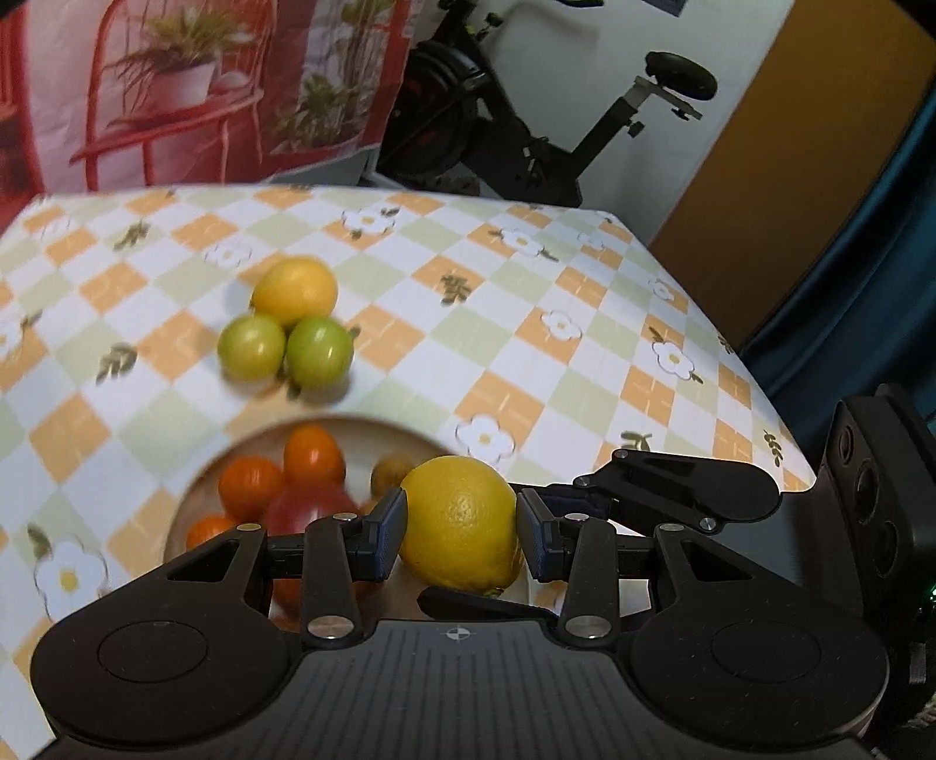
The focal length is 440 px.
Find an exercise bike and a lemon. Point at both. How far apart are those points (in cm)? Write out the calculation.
Exercise bike: at (437, 127), depth ≈ 120.2 cm
Lemon: at (460, 542), depth ≈ 14.7 cm
Gap across the image ≈ 90.2 cm
Depth gap = 120.2 - 14.7 = 105.5 cm
Straight-line distance = sqrt(gap across the image^2 + depth gap^2) = sqrt(90.2^2 + 105.5^2) = 138.8 cm
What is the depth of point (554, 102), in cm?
120.9
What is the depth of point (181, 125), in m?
0.61
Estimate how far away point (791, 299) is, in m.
0.72
